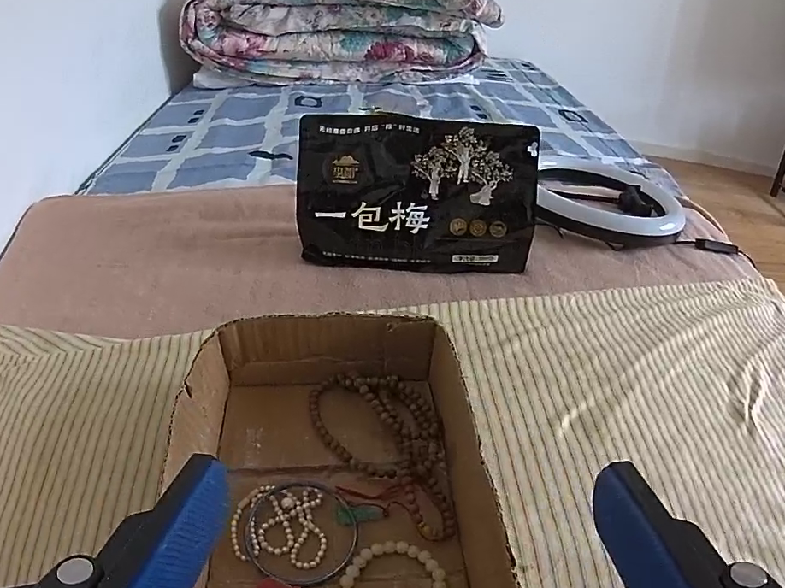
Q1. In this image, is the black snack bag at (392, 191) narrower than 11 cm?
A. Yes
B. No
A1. B. No

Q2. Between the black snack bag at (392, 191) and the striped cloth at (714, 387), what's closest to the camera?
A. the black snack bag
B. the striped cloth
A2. B. the striped cloth

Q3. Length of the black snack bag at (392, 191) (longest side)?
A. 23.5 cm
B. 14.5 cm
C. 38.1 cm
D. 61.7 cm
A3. A. 23.5 cm

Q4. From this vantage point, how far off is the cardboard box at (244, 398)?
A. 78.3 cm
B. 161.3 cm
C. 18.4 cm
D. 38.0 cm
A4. D. 38.0 cm

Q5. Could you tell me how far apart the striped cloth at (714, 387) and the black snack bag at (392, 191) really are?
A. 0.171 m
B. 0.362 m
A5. B. 0.362 m

